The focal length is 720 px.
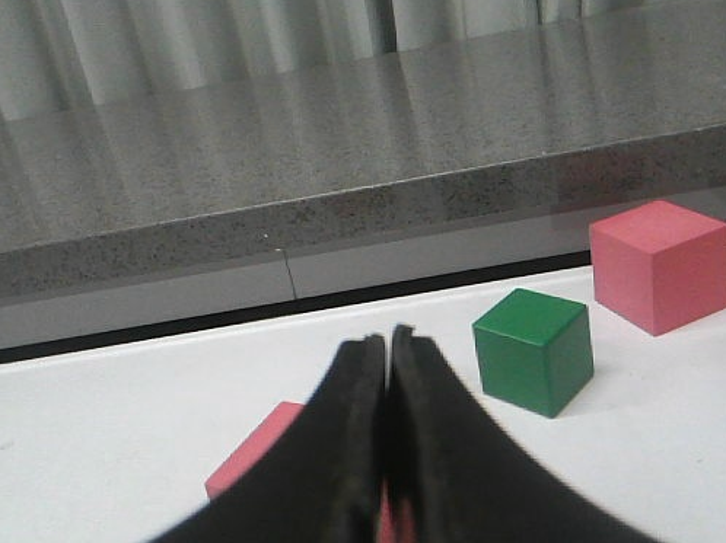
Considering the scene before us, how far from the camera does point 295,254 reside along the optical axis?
0.56 metres

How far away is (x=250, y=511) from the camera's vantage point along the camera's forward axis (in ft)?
0.22

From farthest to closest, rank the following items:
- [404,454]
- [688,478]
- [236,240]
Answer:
[236,240], [688,478], [404,454]

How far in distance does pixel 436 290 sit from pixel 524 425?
0.595ft

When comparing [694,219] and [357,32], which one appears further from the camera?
[357,32]

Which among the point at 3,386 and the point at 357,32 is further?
the point at 357,32

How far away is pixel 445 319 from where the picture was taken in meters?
0.53

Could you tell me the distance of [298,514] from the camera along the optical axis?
6.6 cm

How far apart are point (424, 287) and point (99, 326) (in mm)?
265

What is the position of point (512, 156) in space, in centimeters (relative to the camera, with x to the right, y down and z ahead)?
(11.0, -8.5, 52.2)

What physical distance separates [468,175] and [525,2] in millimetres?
621

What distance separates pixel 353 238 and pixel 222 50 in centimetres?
67.8

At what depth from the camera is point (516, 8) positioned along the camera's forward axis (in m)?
1.04

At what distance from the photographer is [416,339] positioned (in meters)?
0.11

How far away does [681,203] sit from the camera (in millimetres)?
515

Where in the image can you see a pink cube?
[257, 449]

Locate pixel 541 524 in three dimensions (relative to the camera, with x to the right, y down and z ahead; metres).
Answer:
(0.015, 0.022, 0.063)

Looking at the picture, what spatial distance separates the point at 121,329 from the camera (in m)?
0.60
